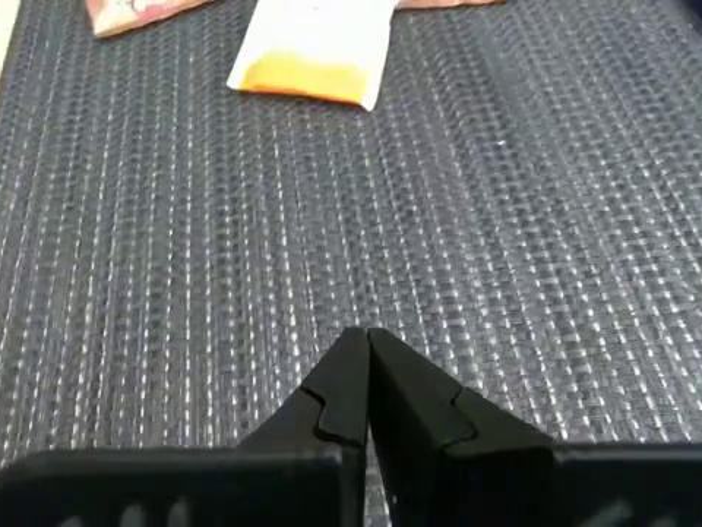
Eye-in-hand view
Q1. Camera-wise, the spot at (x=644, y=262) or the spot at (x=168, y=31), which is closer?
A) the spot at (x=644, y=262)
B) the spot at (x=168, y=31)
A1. A

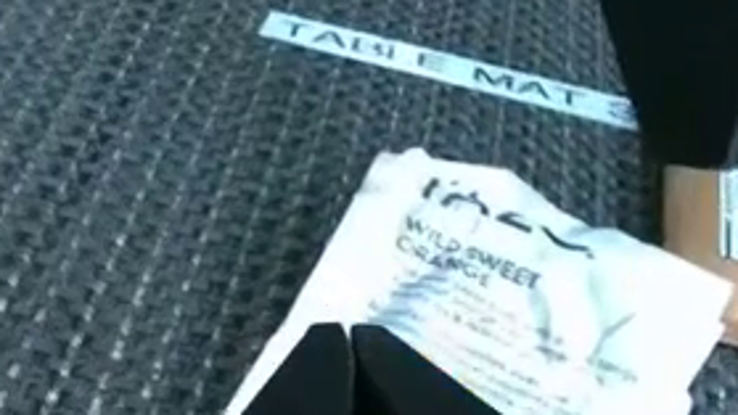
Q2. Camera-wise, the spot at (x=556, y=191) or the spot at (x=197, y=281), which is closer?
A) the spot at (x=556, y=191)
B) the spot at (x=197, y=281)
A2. B

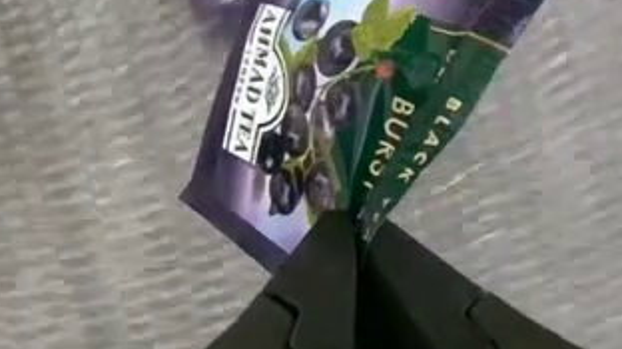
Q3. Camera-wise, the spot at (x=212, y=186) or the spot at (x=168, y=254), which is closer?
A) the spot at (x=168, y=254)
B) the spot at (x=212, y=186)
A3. B

